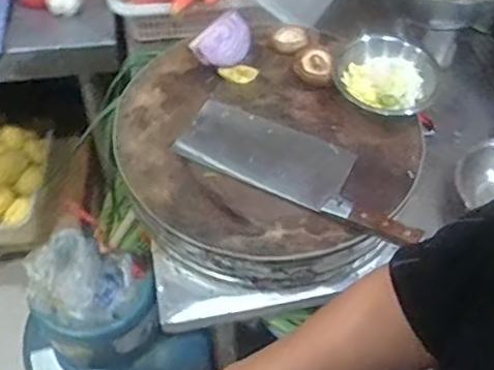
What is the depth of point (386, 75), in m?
0.883
